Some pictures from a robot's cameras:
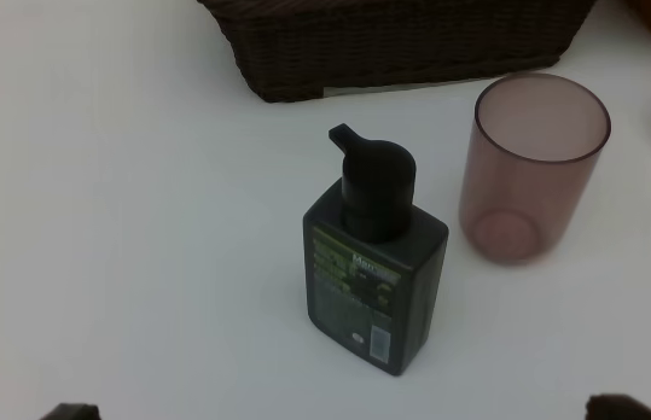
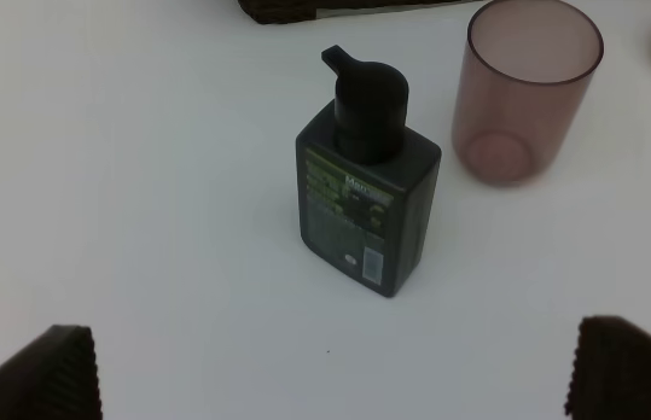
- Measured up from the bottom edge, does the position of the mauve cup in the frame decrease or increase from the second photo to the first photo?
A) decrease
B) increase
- A)
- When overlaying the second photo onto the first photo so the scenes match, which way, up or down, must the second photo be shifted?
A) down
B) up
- A)
